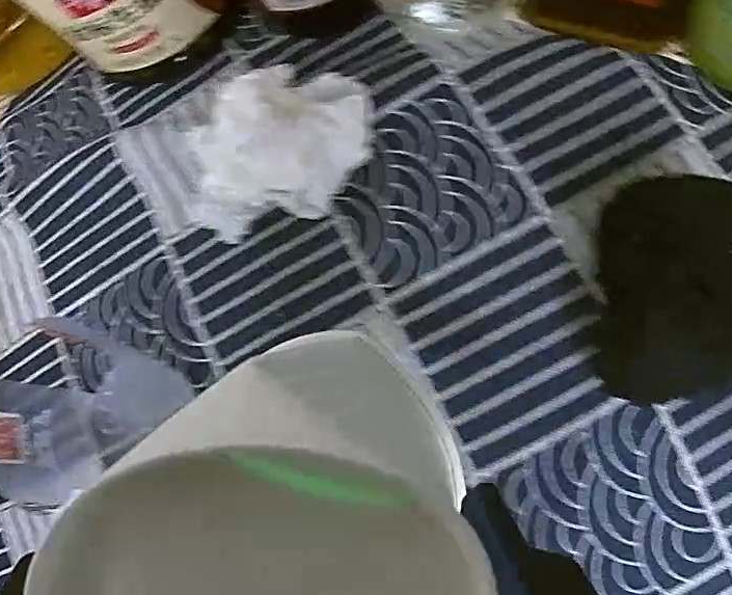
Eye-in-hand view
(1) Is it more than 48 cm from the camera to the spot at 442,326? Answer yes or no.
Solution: no
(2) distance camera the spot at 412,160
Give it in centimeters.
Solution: It's 26.3 cm away.
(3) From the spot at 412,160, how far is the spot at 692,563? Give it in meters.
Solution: Roughly 0.193 m in a straight line.
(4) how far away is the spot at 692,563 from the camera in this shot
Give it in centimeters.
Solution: About 19.6 cm.
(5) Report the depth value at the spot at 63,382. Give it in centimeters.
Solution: 28.1 cm from the camera.
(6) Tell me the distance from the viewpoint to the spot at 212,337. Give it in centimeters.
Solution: It's roughly 26.6 cm from the lens.
